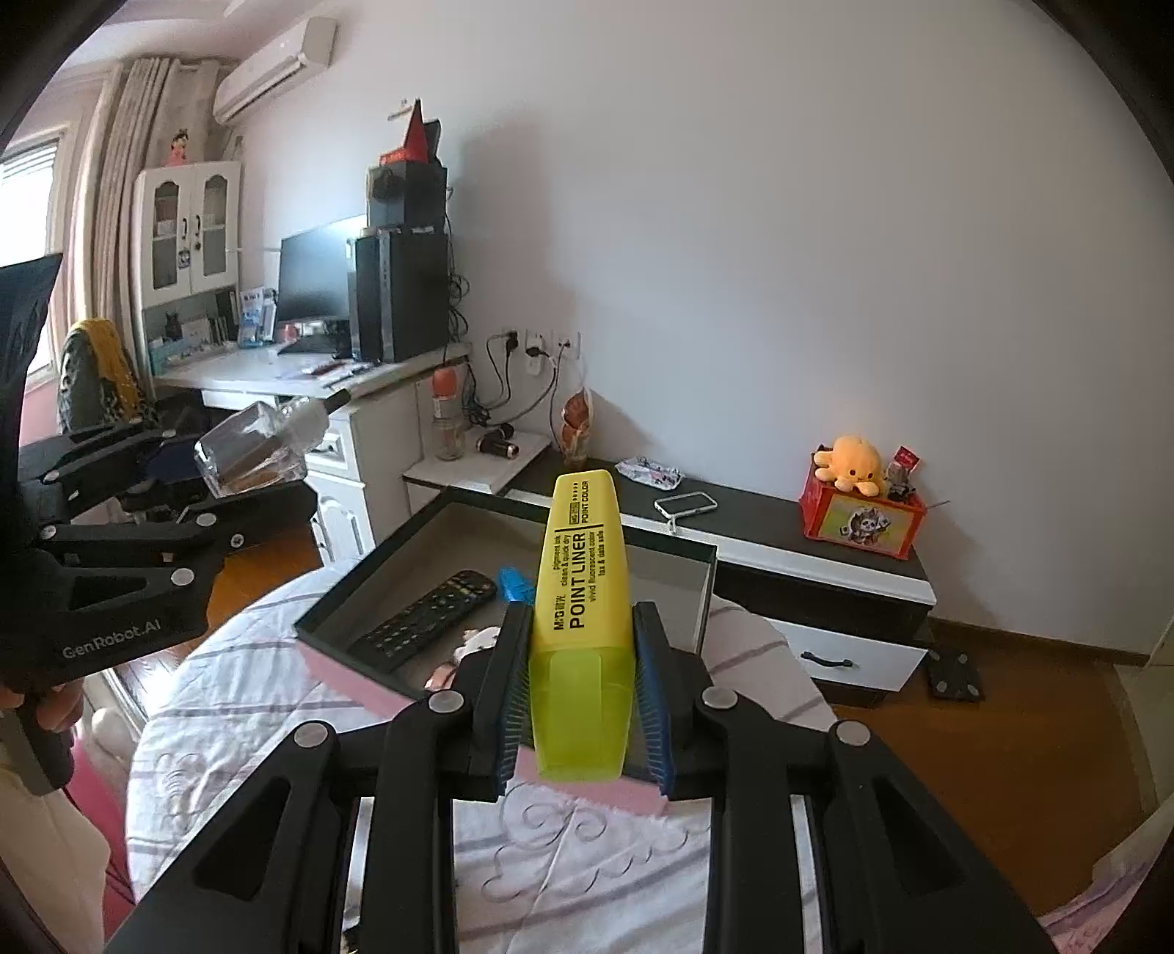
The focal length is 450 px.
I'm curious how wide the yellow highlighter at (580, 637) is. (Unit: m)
0.023
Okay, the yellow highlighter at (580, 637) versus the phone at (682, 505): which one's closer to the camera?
yellow highlighter
